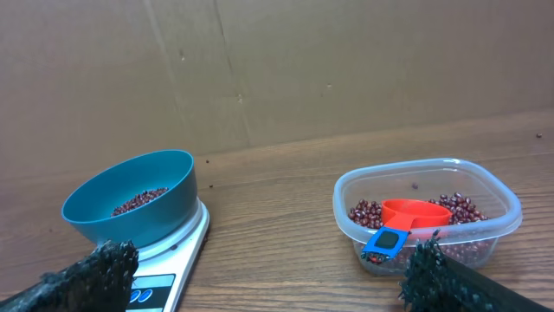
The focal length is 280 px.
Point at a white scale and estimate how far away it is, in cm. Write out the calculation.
Location: (168, 256)
Endpoints: (143, 247), (192, 267)
Apparent size = √((192 - 143)² + (267 - 247)²) = 53 px
Real size ≈ 6.4 cm
Distance = focal length · real size / apparent size = 280 · 6.4 / 53 = 33.8 cm
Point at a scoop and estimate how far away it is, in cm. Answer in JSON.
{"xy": [409, 213], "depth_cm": 27.5}
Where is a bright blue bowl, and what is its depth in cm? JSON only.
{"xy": [160, 169], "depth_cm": 44.8}
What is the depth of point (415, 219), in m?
0.253
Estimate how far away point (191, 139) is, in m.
0.663
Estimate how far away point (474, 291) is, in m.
0.067
